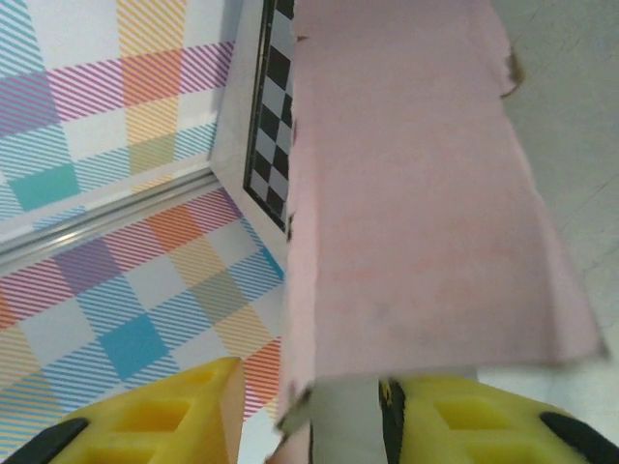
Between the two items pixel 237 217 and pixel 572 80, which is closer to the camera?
pixel 572 80

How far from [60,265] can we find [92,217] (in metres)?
0.10

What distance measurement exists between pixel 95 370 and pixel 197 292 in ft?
0.70

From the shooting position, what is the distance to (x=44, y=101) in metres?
0.47

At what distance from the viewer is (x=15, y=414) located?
1.871ft

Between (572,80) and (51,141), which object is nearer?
(572,80)

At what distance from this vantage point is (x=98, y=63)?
0.47 metres

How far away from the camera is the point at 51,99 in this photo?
47.7cm

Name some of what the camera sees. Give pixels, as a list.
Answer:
- paper box (407, 193)

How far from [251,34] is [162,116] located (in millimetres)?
206

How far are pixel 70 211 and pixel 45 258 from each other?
96 mm

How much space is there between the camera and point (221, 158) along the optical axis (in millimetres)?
765

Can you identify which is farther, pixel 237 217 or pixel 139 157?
pixel 237 217

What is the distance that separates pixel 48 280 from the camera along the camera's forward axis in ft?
2.18

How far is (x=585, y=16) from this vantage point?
0.842ft

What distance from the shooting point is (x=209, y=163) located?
817 mm

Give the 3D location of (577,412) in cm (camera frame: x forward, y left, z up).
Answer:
(38.8, -28.1, -18.4)

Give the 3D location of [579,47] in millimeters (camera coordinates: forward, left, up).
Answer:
(265, -193, 131)
